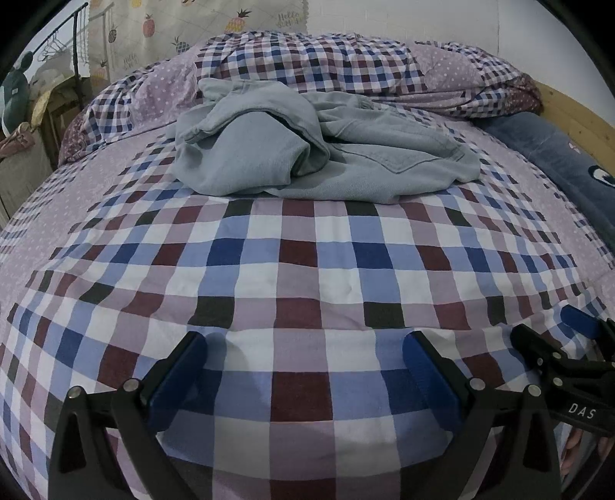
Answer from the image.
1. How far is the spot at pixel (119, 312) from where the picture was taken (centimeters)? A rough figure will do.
I'd say 11 centimeters.
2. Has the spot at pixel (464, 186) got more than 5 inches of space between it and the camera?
Yep.
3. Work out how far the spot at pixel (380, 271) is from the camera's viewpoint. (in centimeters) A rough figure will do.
The spot at pixel (380, 271) sits about 15 centimeters away.
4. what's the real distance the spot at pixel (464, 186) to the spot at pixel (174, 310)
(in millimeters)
roughly 320 millimeters
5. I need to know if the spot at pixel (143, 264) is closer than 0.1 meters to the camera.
Nope.
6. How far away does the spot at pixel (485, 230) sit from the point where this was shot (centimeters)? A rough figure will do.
Depth: 18 centimeters.
